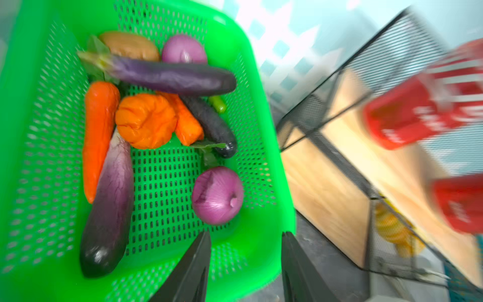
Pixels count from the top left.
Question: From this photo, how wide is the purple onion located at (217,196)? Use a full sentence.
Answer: To fit around the purple onion located at (217,196), the fingers should spread 6.9 cm.

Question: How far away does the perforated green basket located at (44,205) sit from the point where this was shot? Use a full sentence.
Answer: The perforated green basket located at (44,205) sits 15.8 cm from the camera.

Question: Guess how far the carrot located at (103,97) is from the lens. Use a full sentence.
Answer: The estimated depth of the carrot located at (103,97) from the camera is 21.9 cm.

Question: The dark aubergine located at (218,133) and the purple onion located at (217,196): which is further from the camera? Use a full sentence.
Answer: Comparing the dark aubergine located at (218,133) with the purple onion located at (217,196), the object at greater depth is the dark aubergine.

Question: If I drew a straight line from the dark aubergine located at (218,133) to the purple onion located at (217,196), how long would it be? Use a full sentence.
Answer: The actual distance between the dark aubergine located at (218,133) and the purple onion located at (217,196) is close to 9.6 cm.

